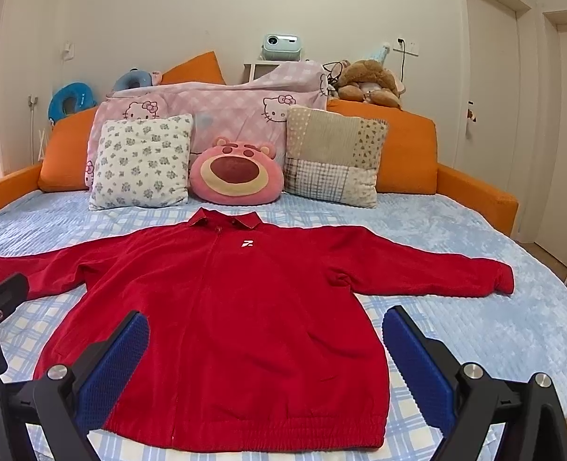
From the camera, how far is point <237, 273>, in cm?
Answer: 56.4 centimetres
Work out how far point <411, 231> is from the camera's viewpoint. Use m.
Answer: 0.882 metres
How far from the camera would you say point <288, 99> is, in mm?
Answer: 1187 millimetres
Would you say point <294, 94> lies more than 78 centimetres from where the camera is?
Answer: yes
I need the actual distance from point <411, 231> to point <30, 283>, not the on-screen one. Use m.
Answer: 1.092 metres
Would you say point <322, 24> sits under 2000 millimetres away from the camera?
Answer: yes
